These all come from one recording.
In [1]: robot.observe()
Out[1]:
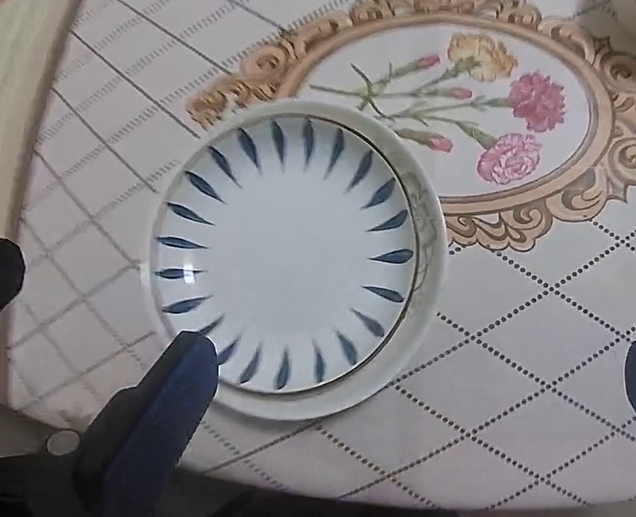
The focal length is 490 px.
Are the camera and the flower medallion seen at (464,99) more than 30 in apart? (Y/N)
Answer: N
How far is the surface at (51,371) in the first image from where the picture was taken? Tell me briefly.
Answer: Close to 15.5 in.
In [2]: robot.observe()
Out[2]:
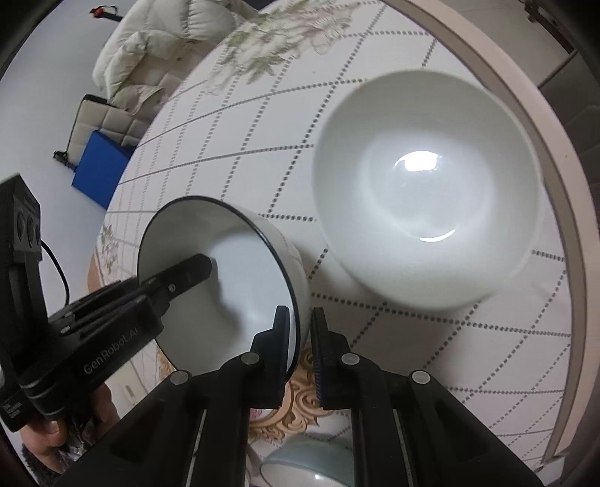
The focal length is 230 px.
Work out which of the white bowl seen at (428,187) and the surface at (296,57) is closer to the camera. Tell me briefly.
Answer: The white bowl seen at (428,187).
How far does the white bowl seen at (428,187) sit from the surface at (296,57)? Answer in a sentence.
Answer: The distance is about 6.4 in.
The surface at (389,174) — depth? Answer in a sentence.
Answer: Its depth is about 5.5 in.
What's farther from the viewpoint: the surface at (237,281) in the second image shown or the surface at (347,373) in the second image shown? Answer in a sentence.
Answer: The surface at (237,281) in the second image shown is farther.
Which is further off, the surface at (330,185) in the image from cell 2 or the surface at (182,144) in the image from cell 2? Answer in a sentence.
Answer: The surface at (182,144) in the image from cell 2 is farther.
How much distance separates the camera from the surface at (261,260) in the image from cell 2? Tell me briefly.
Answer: Approximately 6.0 in.
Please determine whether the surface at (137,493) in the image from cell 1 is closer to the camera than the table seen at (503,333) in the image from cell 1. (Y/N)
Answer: Y
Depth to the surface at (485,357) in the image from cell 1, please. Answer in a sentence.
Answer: That's 12.2 in.
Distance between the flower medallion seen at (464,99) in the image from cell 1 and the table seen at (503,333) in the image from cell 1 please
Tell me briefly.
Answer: 6.7 in or so.
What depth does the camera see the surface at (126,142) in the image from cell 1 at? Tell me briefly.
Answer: About 15.9 in.
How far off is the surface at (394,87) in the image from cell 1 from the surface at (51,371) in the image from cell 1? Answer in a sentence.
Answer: I get 15.1 in.
